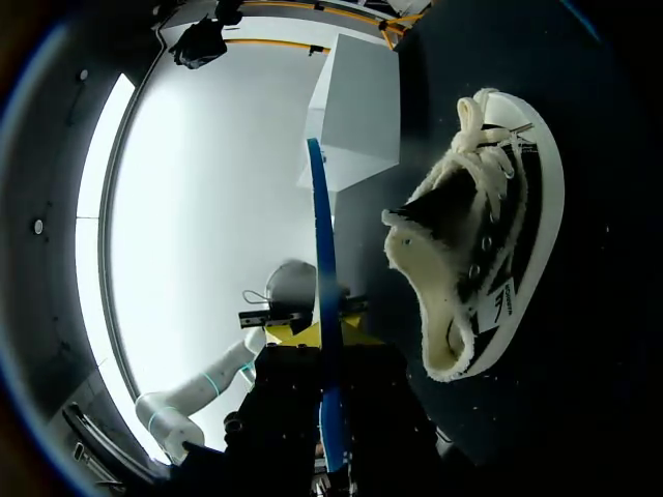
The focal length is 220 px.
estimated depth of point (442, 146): 24 cm
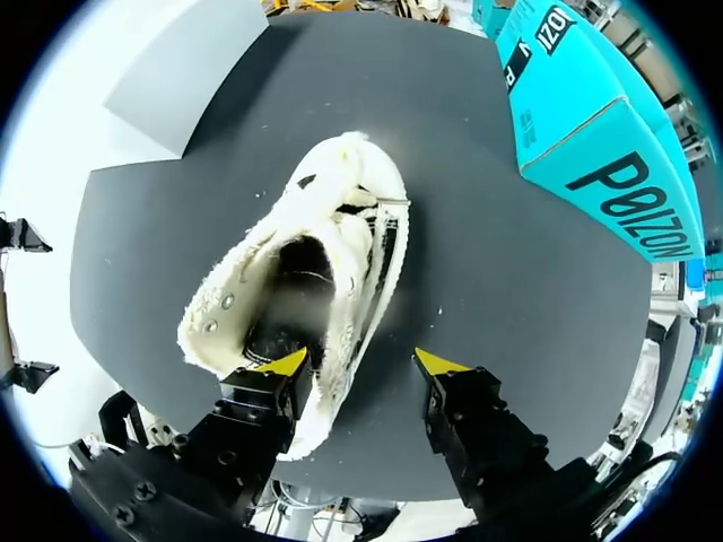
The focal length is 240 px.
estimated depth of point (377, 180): 14 cm
